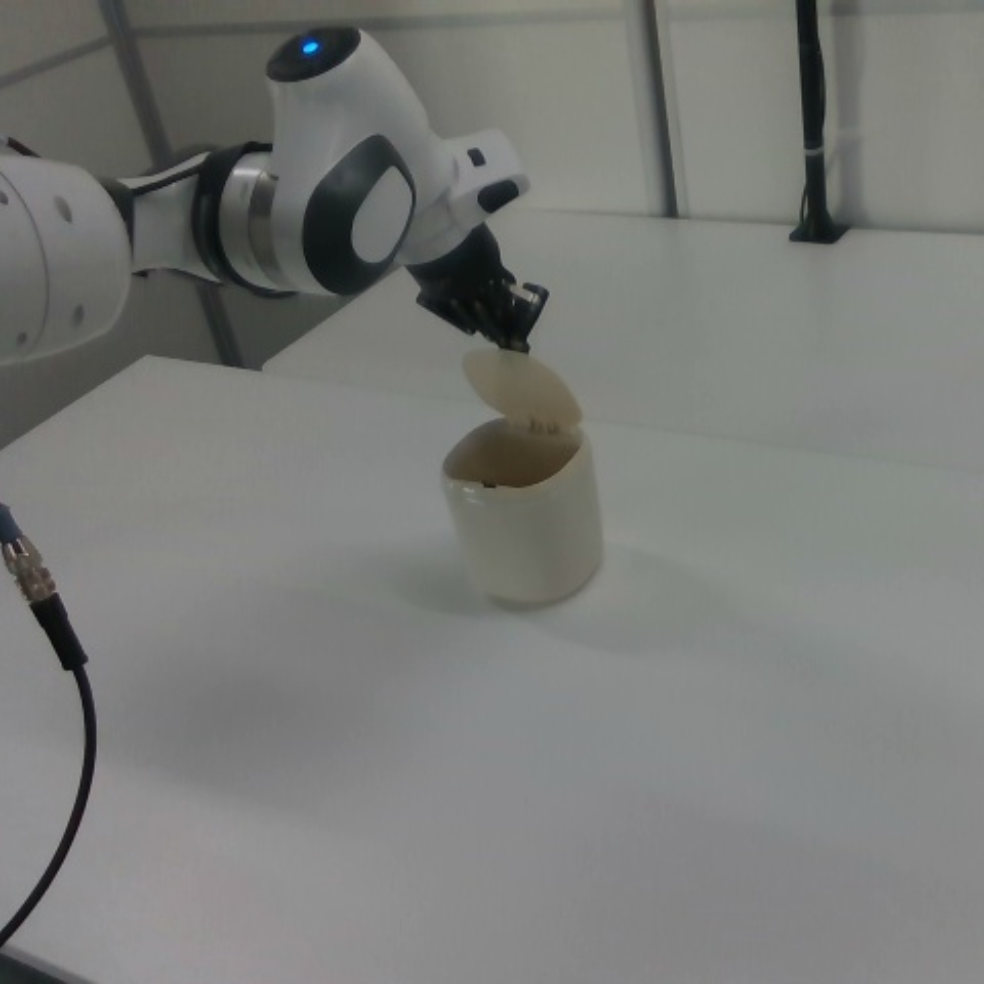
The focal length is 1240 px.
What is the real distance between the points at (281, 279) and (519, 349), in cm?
29.7
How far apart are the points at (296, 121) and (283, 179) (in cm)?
4.0
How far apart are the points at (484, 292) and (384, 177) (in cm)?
20.0
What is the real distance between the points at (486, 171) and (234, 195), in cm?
19.6
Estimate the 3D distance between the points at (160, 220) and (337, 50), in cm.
16.8
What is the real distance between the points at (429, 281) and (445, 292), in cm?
1.6
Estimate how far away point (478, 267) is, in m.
1.013
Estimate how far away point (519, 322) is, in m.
1.076
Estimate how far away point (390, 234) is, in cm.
87.9
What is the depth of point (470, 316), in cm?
108.7
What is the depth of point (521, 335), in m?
1.095
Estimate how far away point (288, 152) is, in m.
0.846
